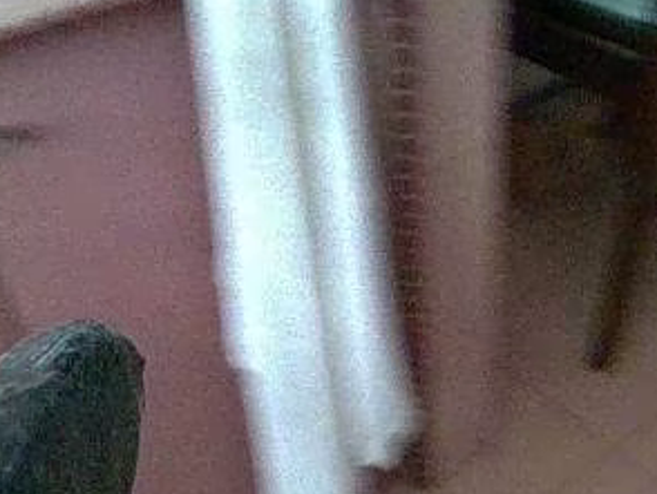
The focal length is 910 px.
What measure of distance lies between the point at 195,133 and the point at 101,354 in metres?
0.601

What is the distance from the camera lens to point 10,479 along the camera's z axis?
6.7 cm

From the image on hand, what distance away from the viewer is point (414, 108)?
758 mm

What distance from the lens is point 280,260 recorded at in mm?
660

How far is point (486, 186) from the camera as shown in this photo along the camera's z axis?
2.811 ft

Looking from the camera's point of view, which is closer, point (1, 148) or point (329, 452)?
point (1, 148)

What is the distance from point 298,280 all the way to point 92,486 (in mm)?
589

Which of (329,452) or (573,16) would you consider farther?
(573,16)

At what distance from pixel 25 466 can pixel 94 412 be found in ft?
0.048

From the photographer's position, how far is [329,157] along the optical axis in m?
0.627

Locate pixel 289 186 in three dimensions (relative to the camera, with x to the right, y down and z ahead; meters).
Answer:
(-0.026, -0.041, 0.633)

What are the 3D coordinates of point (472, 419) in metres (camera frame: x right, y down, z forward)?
(0.164, 0.195, 1.012)

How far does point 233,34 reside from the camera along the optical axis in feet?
1.878

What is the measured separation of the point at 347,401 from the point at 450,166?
9.11 inches

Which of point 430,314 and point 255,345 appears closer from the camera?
point 255,345

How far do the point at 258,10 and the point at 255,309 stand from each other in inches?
8.82

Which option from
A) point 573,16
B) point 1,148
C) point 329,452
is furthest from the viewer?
point 573,16

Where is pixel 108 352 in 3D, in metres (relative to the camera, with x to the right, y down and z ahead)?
(-0.022, 0.011, 0.090)

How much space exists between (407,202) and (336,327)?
166mm

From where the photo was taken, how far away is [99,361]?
87mm

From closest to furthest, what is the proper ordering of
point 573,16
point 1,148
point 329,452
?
point 1,148, point 329,452, point 573,16

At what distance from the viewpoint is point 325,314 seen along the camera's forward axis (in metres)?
0.696

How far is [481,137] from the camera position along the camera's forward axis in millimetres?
821
